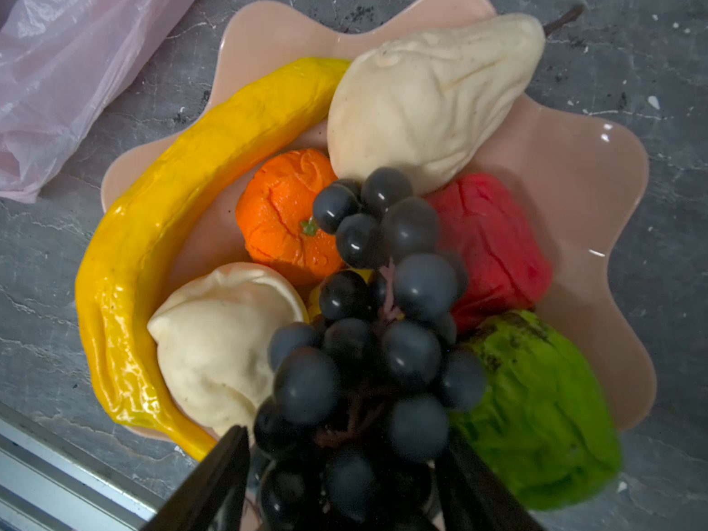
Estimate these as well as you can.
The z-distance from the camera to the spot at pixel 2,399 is 210 mm.
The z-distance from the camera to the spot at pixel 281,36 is 144 mm.
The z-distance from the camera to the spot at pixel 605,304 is 148 mm.
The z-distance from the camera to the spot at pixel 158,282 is 132 mm.
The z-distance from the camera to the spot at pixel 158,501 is 207 mm.
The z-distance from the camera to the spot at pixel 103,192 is 136 mm.
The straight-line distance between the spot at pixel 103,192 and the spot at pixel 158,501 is 198 mm.
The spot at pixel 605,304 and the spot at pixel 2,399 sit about 382 mm from each other.
